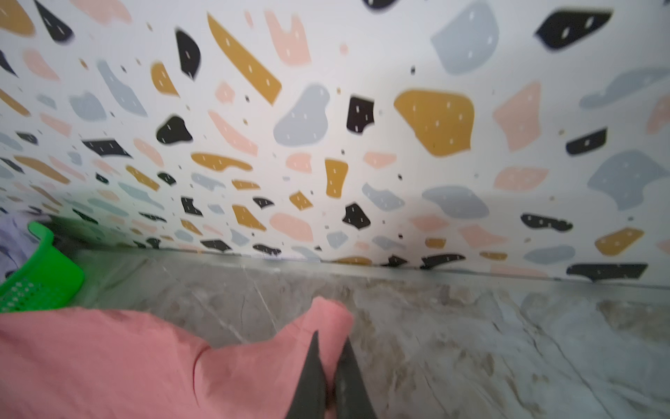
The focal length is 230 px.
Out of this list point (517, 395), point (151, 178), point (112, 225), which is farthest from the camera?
point (112, 225)

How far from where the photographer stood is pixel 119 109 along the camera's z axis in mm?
213

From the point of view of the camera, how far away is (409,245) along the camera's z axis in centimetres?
27.7

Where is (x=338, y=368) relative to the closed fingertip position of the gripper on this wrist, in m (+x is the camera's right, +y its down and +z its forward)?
(0.004, -0.004, -0.023)

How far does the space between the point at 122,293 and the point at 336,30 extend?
0.495 meters

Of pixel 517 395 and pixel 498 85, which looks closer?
pixel 498 85

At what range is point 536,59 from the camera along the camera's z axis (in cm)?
12.4

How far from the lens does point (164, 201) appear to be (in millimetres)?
324

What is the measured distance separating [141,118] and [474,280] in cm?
37.4

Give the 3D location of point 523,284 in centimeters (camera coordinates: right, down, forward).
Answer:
(20.7, 7.7, 25.1)

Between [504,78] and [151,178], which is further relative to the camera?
[151,178]

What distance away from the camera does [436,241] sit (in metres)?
0.258

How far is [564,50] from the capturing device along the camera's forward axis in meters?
0.119

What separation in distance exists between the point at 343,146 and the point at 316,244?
0.535 feet

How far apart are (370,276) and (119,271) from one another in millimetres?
453

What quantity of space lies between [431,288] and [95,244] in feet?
2.193

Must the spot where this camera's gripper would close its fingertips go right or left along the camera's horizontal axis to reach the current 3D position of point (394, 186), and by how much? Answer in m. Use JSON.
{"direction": "right", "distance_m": 0.059}

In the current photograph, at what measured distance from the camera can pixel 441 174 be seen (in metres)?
0.192

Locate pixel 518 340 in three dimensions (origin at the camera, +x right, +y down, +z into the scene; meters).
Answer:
(0.179, 0.118, 0.223)

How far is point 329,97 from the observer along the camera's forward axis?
0.538ft

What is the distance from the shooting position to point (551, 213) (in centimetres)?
19.7

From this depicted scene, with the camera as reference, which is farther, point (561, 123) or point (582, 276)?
point (582, 276)

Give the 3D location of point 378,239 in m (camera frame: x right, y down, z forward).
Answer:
(0.058, 0.036, 0.282)

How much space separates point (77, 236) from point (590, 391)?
2.685 feet

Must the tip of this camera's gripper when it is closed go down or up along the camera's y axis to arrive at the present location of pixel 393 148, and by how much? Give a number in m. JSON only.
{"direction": "up", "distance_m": 0.093}

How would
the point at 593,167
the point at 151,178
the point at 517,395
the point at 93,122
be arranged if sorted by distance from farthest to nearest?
the point at 151,178, the point at 93,122, the point at 517,395, the point at 593,167

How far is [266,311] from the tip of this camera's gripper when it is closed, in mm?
240
